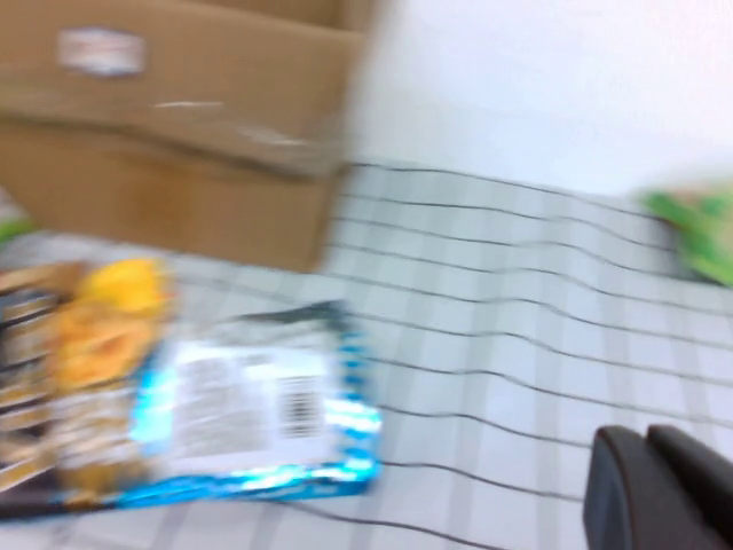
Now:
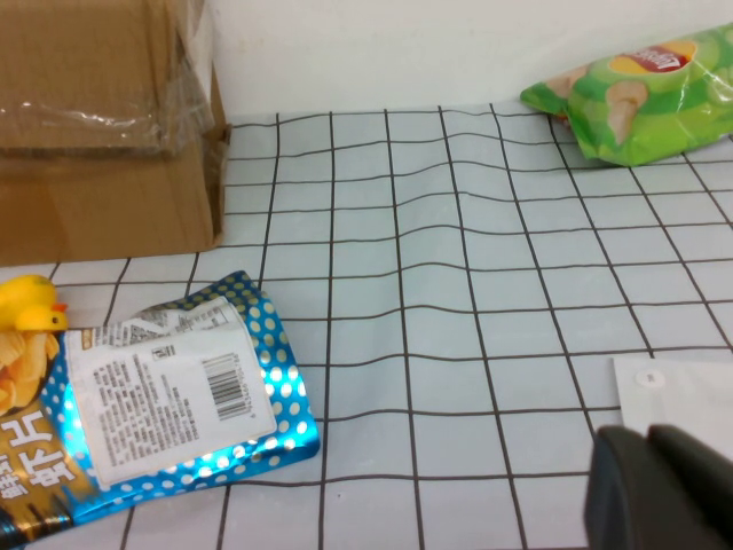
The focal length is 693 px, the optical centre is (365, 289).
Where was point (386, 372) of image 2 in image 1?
[449, 430]
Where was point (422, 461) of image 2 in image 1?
[466, 524]
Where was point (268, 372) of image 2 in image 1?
[345, 403]
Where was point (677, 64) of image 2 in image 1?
out of view
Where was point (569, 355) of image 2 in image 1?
hidden
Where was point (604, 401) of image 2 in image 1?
hidden
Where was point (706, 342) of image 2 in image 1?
out of view
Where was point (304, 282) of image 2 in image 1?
[387, 324]
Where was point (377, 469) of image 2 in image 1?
[422, 521]
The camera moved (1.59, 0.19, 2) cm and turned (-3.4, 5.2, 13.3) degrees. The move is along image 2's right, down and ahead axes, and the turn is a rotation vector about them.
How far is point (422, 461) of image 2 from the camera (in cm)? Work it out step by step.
Same point in image 1: (466, 524)
Lens distortion: small
With the camera's turn undone = (466, 524) rotated by (3.4, -5.2, -13.3) degrees = (447, 455)
Shift in x = 447 − 422 = 25 px
Pixels from centre = 447 − 365 = 82 px
Depth = (focal length × move right − pixels from centre × move ahead) ÷ shift = (693 × 1.59 − 82 × 2) ÷ 25 = (1101.87 − 164) ÷ 25 = 937.87 ÷ 25 = 37.5 cm
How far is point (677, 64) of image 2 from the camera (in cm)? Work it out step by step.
Same point in image 1: out of view, so can't triangulate
Depth by eye ≈ 58.2 cm
